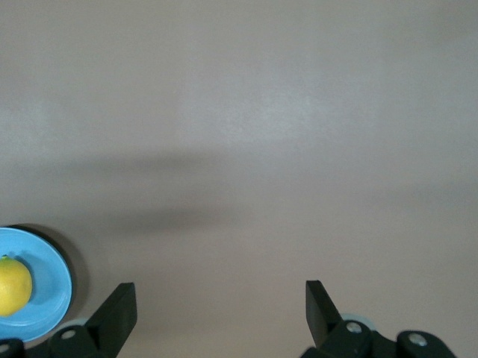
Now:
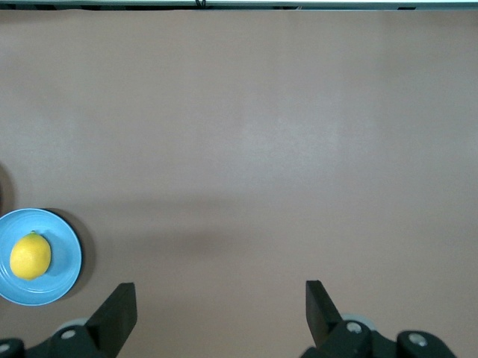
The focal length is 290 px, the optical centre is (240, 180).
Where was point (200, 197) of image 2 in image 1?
[212, 199]
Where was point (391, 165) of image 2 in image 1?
[436, 149]
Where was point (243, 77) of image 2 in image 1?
[259, 45]
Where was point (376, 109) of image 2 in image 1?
[421, 81]
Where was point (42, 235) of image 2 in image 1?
[17, 258]
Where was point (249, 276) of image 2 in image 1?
[274, 285]
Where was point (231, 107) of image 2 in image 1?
[244, 85]
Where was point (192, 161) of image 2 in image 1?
[199, 156]
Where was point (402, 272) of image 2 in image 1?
[443, 268]
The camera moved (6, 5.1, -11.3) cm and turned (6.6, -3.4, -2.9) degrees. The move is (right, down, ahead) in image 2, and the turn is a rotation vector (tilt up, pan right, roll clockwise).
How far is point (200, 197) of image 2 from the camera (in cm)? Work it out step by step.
In image 1: (212, 199)
Lens distortion: small
Corrected for the turn = (212, 199) rotated by (-6.6, 3.4, 2.9) degrees = (227, 232)
Shift in y = 232 − 197 = 35 px
Pixels from centre = 232 − 180 = 52 px
Depth = (focal length × move down − pixels from centre × move ahead) / shift = (290 × 5.1 − 52 × (-11.3)) / 35 = (1479 − (-587.6)) / 35 = 2066.6 / 35 = 59.0 cm
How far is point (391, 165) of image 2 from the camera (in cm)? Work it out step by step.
In image 1: (436, 149)
Lens distortion: small
Corrected for the turn = (436, 149) rotated by (-6.6, 3.4, 2.9) degrees = (462, 193)
Shift in x = 462 − 391 = 71 px
Pixels from centre = 462 − 240 = 222 px
Depth = (focal length × move right − pixels from centre × move ahead) / shift = (290 × 6 − 222 × (-11.3)) / 71 = (1740 − (-2508.6)) / 71 = 4248.6 / 71 = 59.8 cm
